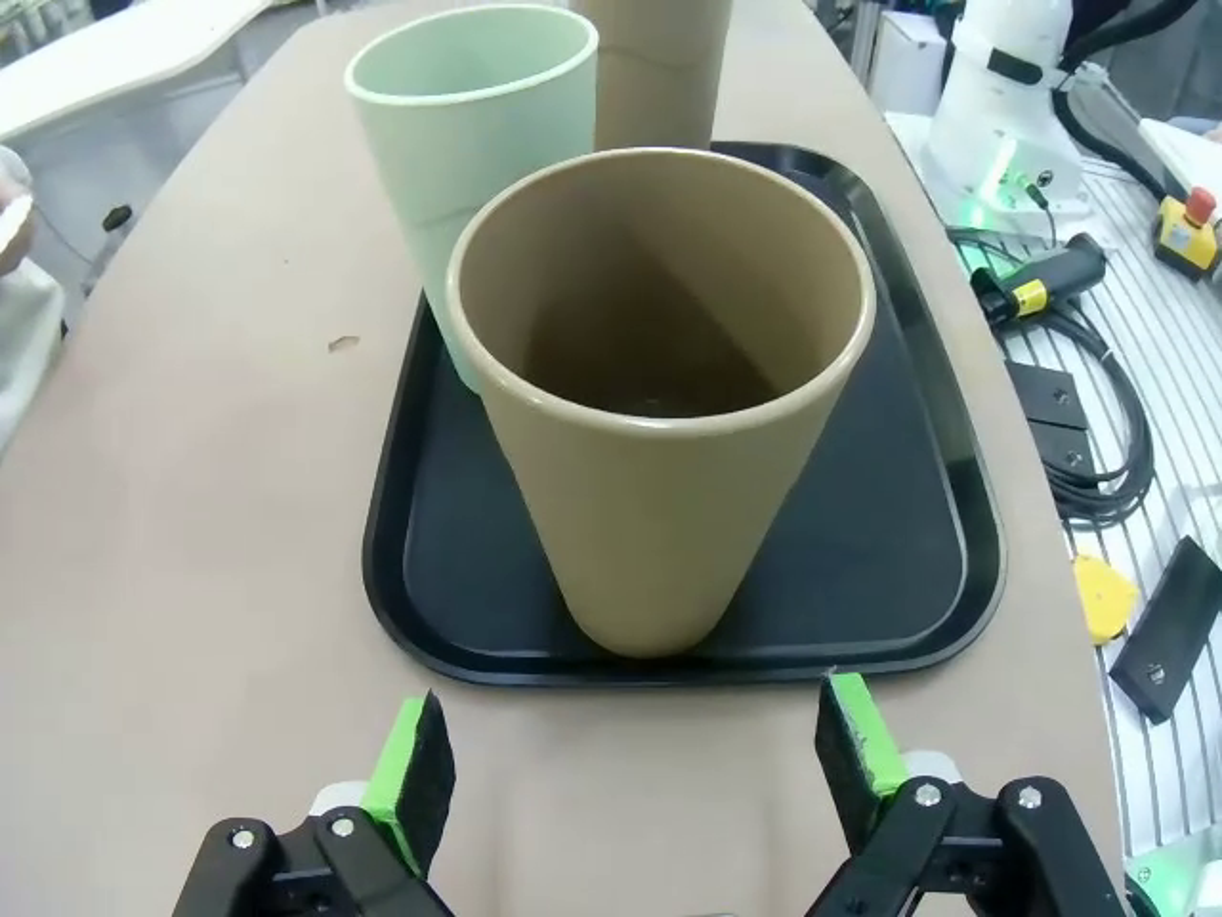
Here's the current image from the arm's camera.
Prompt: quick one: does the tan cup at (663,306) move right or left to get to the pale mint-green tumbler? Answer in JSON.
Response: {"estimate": "left"}

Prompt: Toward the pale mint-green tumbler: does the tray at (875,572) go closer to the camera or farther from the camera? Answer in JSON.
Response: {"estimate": "closer"}

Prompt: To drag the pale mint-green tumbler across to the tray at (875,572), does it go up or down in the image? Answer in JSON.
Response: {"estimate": "down"}

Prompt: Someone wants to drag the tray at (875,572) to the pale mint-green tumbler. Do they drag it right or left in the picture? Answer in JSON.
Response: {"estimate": "left"}

